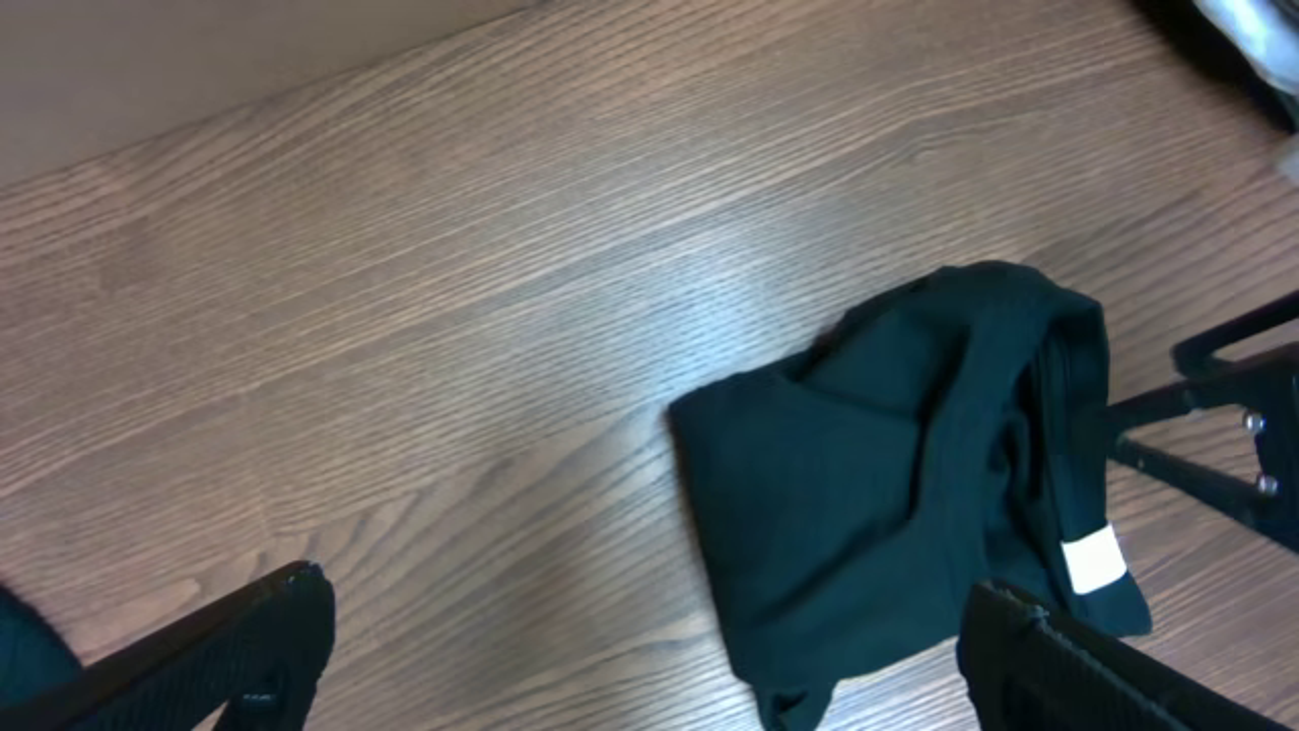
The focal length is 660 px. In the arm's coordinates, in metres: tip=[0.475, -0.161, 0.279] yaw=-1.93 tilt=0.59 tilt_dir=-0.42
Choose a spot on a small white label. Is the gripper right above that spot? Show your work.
Small white label: at (1092, 557)
Going straight down, the gripper lands at: (631, 493)
Error right in the picture ≈ 0.223 m
Error up in the picture ≈ -0.026 m
Picture right, in the arm's axes = (cos(yaw), sin(yaw)) = (cos(-1.93), sin(-1.93)) = (-0.352, -0.936)
Picture up, in the arm's axes = (-sin(yaw), cos(yaw)) = (0.936, -0.352)
Move = error right × picture right + error up × picture up = 0.223 × (-0.352, -0.936) + (-0.026) × (0.936, -0.352) = (-0.103, -0.200) m
New position = tip + move = (0.475, -0.161) + (-0.103, -0.200) = (0.372, -0.361) m
Distance to move = √((-0.103)² + (-0.200)²) = 0.225 m
Lined up (within 0.02 m)? 0.225 ≥ 0.02, so no
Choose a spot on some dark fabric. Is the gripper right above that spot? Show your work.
Dark fabric: at (896, 476)
Going straight down, the gripper lands at: (631, 493)
Error right in the picture ≈ 0.128 m
Error up in the picture ≈ 0.012 m
Picture right, in the arm's axes = (cos(yaw), sin(yaw)) = (cos(-1.93), sin(-1.93)) = (-0.352, -0.936)
Picture up, in the arm's axes = (-sin(yaw), cos(yaw)) = (0.936, -0.352)
Move = error right × picture right + error up × picture up = 0.128 × (-0.352, -0.936) + 0.012 × (0.936, -0.352) = (-0.034, -0.124) m
New position = tip + move = (0.475, -0.161) + (-0.034, -0.124) = (0.441, -0.285) m
Distance to move = √((-0.034)² + (-0.124)²) = 0.129 m
Lined up (within 0.02 m)? 0.129 ≥ 0.02, so no
